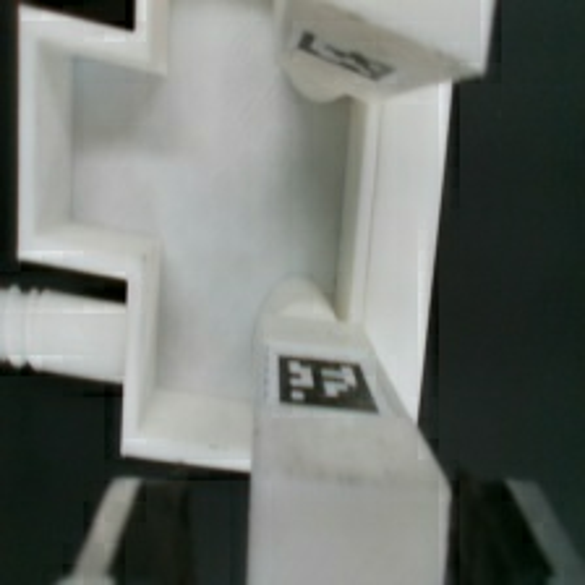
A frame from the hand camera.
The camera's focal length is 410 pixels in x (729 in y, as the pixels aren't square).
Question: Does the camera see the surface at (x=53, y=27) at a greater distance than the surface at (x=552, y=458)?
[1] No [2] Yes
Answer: 1

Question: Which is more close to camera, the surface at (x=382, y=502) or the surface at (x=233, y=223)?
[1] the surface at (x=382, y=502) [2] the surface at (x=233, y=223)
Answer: 1

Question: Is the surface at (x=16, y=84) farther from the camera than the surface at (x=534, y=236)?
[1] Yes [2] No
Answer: 2

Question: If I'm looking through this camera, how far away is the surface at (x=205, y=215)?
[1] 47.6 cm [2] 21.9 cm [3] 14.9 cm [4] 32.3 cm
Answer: 3

